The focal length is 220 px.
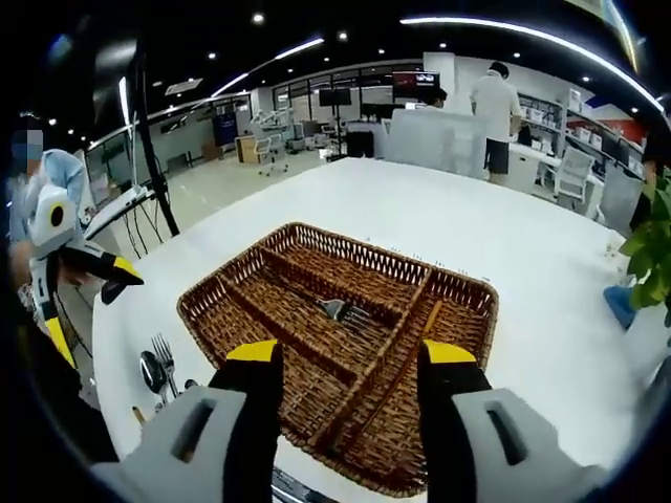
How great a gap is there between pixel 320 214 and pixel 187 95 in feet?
21.929

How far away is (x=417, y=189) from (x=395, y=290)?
443mm

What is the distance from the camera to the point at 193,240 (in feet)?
1.543

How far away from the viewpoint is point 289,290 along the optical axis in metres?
0.312

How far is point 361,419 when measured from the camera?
0.528ft

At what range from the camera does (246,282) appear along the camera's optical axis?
0.329 metres

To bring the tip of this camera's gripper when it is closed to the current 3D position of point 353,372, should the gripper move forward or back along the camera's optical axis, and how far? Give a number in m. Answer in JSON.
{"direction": "forward", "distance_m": 0.041}

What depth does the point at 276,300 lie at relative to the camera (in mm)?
299

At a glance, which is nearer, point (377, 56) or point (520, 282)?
point (520, 282)

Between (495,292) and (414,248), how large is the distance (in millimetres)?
187

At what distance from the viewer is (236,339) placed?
0.792 ft

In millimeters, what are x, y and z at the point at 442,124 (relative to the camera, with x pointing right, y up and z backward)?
(404, 510, -780)

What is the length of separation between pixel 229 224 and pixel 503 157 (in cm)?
240.6

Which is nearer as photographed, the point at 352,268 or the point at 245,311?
the point at 245,311

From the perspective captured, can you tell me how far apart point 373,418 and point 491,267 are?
30.9cm

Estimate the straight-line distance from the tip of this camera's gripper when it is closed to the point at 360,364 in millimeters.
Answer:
113

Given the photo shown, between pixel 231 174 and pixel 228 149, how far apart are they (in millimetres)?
2372

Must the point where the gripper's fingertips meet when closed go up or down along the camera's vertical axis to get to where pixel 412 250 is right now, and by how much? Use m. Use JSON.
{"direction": "up", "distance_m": 0.043}

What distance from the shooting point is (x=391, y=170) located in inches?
32.74

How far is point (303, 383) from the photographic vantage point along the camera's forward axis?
0.196m

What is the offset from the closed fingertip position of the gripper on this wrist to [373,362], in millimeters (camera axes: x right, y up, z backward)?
(12, -48, -46)

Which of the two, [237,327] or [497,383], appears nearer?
[497,383]

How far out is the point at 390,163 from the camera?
3.033ft

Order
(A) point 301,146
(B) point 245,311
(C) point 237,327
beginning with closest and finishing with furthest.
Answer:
(C) point 237,327, (B) point 245,311, (A) point 301,146

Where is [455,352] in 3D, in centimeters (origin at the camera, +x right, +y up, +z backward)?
(4.9, -4.9, -8.3)

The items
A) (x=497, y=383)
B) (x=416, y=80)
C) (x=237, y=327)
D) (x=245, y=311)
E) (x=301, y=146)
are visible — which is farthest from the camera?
(x=301, y=146)

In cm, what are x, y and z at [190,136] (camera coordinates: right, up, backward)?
(-438.1, 299.4, -447.1)
